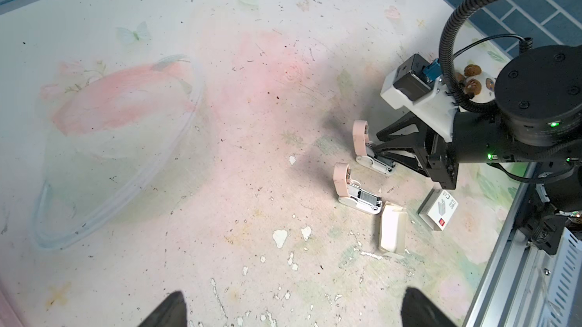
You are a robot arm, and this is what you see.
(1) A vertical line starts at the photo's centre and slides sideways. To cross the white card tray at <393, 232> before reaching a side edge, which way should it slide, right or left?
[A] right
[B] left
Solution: A
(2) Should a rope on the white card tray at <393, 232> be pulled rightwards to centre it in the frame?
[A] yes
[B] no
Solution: B
